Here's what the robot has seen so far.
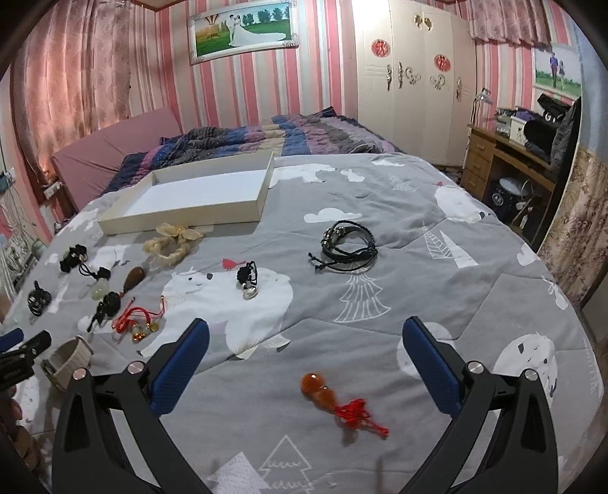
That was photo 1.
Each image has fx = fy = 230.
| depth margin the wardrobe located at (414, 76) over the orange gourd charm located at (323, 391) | 1.676 m |
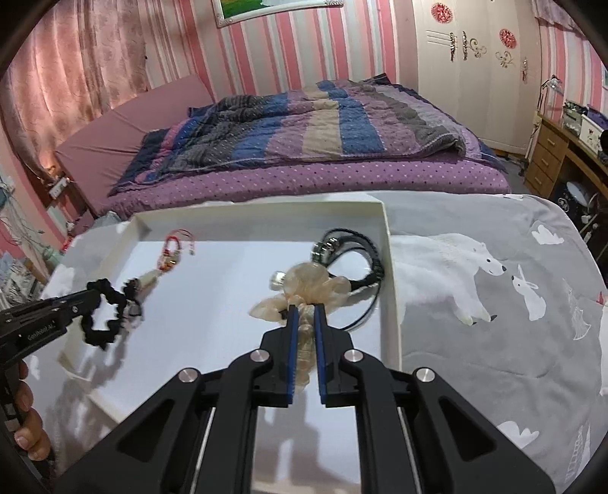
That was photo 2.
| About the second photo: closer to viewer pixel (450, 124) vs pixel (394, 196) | pixel (394, 196) |
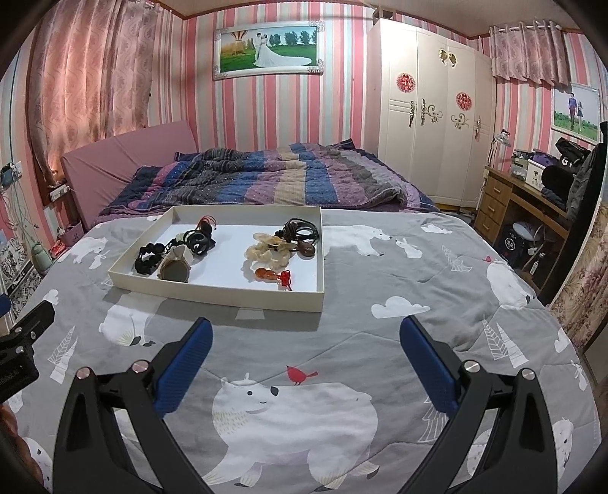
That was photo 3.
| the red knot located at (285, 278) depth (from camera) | 0.315 m |
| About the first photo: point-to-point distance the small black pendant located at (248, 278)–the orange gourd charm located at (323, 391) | 0.142 m |
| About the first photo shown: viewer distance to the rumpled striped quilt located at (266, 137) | 1.652 m |
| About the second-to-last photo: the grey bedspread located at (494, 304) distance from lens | 0.158 m |
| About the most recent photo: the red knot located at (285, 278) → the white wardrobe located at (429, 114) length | 2.621 m |
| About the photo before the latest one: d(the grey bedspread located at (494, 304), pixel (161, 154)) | 1.665 m |
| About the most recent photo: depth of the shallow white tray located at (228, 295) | 0.268 m |
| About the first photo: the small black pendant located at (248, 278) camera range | 0.244 m |
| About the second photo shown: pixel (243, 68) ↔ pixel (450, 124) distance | 2.320 m |
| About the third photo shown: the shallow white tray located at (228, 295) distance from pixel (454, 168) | 2.940 m |
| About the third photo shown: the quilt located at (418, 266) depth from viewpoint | 0.354 m |
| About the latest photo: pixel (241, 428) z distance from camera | 0.156 m |
